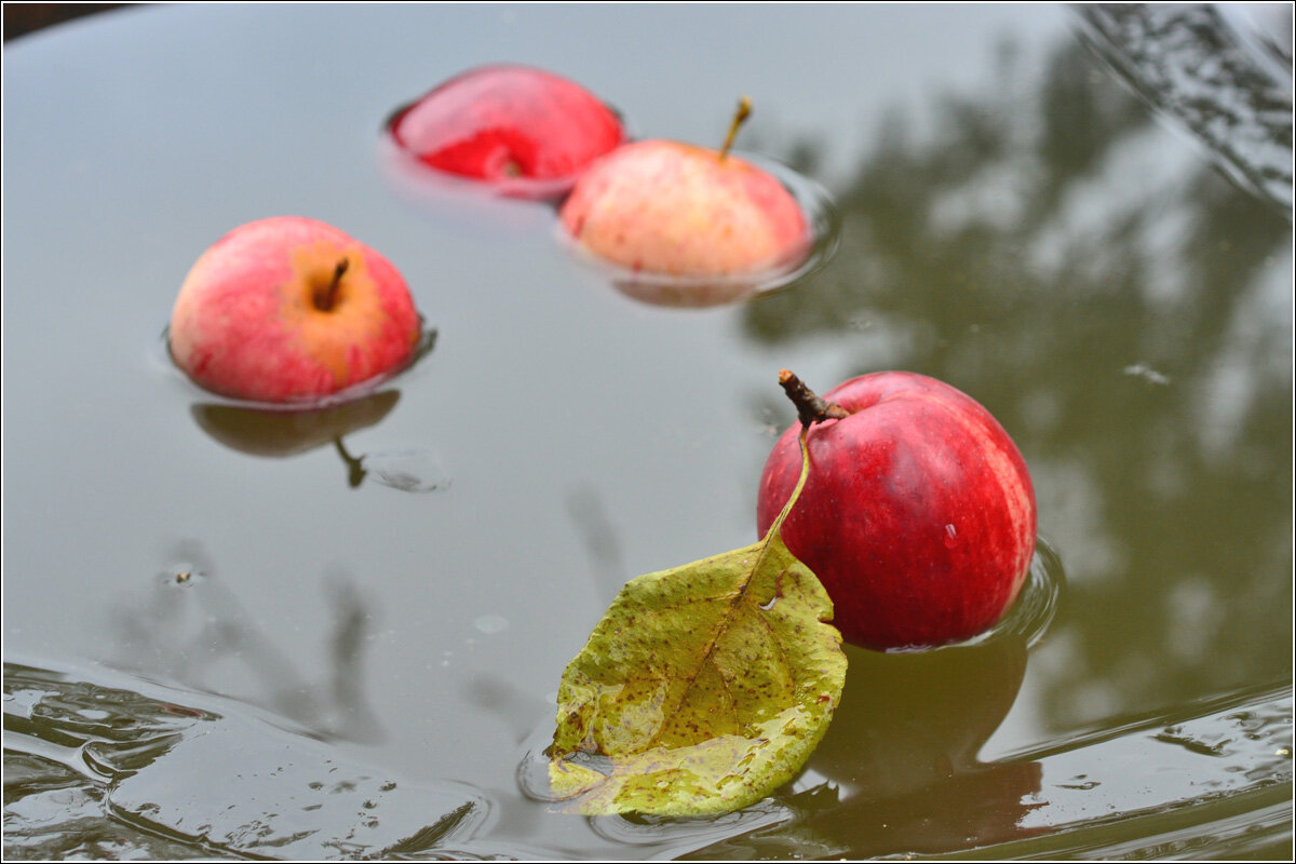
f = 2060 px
- the red apple @ (907, 512) vs the pale pink apple @ (292, 312), which is further away
= pale pink apple
- Verify: width of the yellow leaf > 10 cm? Yes or no?
= no
- Would you say the red apple @ (907, 512) is wider than 10 cm? Yes or no?
= no
- Depth to the yellow leaf, please. Measure in centimeters. Just the number.
= 40.7
